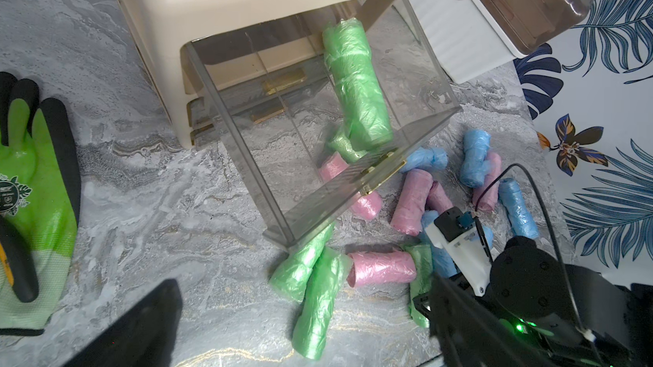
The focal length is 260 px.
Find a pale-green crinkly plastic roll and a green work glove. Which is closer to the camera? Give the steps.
Pale-green crinkly plastic roll: at (369, 132), depth ≈ 21.9 cm
Green work glove: at (14, 135), depth ≈ 26.4 cm
Comparison: 21.9 < 26.4
Answer: pale-green crinkly plastic roll
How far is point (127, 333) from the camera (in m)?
0.071
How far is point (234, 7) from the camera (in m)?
0.134
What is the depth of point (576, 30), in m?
0.616
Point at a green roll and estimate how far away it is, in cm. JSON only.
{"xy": [288, 281], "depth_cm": 31.9}
